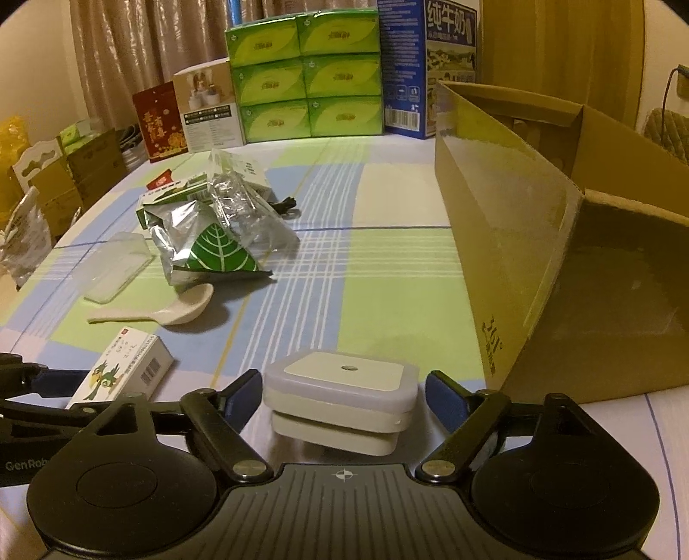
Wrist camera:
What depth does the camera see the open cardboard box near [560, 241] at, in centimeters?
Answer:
9
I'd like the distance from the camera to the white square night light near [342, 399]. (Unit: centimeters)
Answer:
11
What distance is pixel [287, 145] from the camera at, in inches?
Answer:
21
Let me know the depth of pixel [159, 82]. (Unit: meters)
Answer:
1.15
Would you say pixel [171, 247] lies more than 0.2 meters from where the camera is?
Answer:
Yes.
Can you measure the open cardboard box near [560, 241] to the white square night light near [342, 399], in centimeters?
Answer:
9
